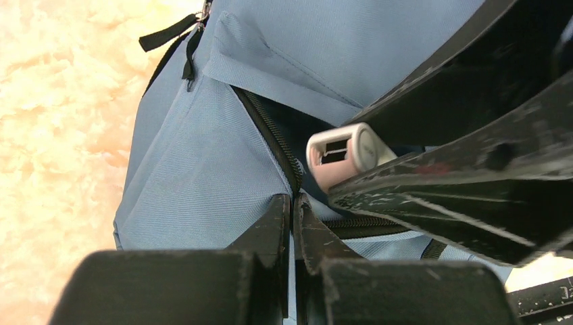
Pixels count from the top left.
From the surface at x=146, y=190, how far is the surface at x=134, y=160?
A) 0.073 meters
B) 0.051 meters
A)
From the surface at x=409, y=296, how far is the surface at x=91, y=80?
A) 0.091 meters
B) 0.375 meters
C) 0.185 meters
B)
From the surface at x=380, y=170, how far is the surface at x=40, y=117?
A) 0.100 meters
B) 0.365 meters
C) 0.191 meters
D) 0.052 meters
B)
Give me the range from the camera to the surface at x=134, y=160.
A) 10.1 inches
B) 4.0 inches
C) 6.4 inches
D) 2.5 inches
A)
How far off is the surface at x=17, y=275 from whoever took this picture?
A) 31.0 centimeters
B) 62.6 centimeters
A)
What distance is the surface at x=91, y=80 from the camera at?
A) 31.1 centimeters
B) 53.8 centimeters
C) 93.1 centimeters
A)
